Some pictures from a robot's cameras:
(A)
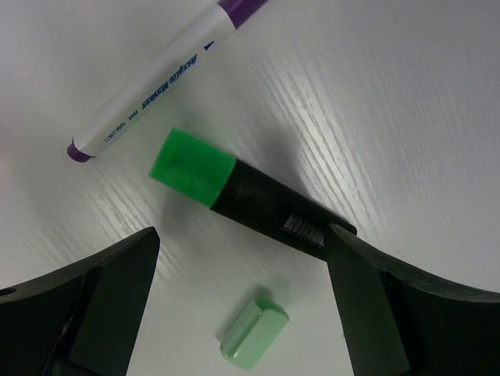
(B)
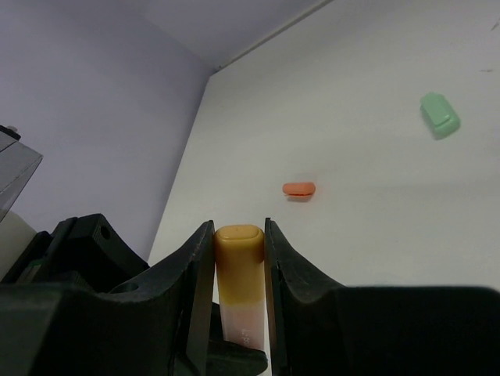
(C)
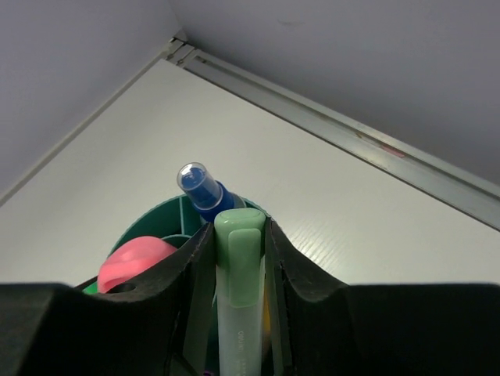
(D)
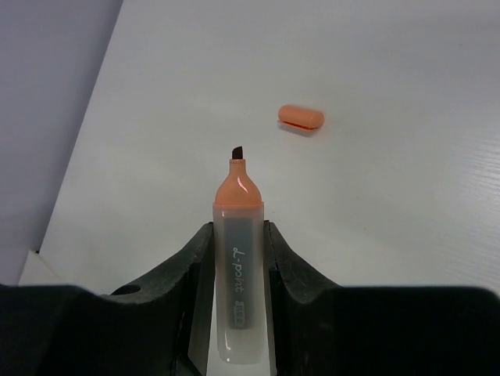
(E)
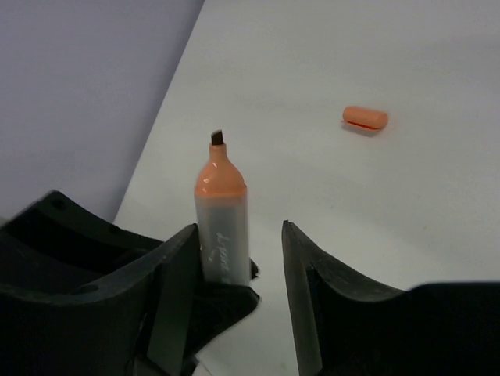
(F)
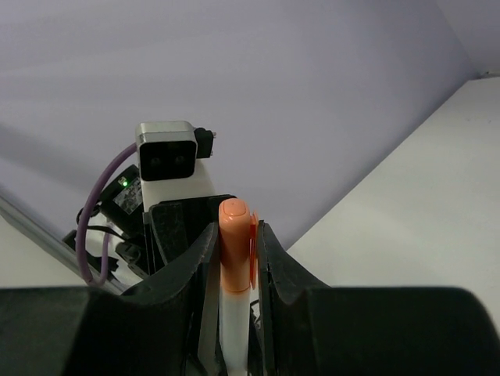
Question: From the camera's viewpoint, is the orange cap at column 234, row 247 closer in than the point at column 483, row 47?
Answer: Yes.

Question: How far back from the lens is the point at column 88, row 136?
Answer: 26.6 inches, roughly.

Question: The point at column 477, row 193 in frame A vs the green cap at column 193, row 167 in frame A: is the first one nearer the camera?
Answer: No.

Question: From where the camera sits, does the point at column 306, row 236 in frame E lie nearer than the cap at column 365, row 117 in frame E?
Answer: Yes.

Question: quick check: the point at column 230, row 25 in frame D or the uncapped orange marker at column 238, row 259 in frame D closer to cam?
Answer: It looks like the uncapped orange marker at column 238, row 259 in frame D is nearer.

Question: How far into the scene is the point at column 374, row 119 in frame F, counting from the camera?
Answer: Approximately 29.6 inches.

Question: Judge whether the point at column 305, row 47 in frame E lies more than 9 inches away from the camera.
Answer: Yes.

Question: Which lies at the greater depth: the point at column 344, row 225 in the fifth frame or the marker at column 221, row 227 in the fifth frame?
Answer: The point at column 344, row 225 in the fifth frame lies farther out.

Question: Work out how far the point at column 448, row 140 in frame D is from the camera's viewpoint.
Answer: About 9.3 inches.

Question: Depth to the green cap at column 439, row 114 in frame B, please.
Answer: 11.4 inches.

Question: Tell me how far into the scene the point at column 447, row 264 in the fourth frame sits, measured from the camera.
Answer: Estimated at 8.8 inches.

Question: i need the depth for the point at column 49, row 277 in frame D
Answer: I'd say 20.4 inches.

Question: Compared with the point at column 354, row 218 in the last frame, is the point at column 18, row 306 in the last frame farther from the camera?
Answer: No.

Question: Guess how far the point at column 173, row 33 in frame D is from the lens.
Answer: The point at column 173, row 33 in frame D sits about 17.9 inches away.

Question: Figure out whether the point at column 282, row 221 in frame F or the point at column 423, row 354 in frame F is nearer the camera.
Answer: The point at column 423, row 354 in frame F is in front.

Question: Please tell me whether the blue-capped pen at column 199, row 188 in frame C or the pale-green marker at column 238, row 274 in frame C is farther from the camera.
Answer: The blue-capped pen is more distant.

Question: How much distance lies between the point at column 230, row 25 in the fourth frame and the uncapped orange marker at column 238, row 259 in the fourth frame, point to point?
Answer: approx 13.7 inches

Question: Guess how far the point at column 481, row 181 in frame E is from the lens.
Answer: That's 9.5 inches.

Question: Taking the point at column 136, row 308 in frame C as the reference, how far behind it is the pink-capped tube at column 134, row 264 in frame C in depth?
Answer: 3.8 inches farther.

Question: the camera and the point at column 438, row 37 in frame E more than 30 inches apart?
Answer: No.

